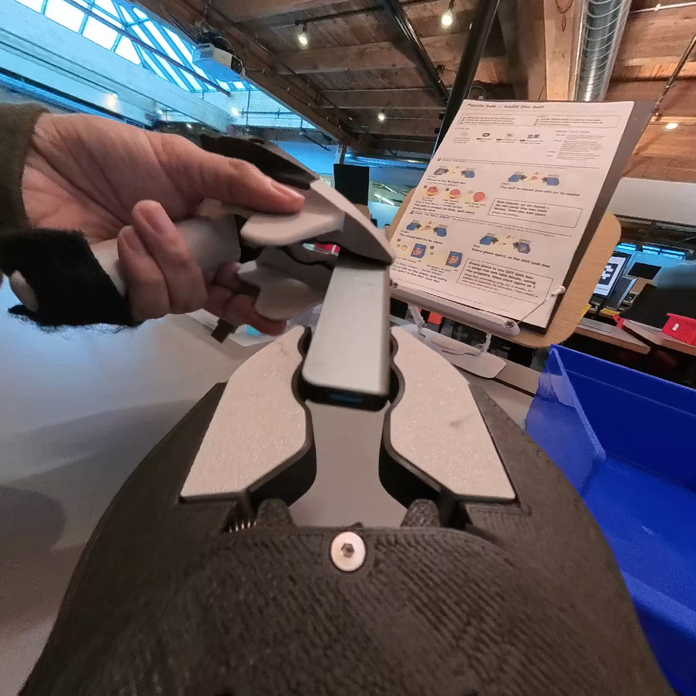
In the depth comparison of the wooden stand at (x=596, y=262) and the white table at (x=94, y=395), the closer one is the white table.
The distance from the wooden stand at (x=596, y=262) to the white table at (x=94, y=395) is 61.2 cm.
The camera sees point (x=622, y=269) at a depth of 202.0 cm.
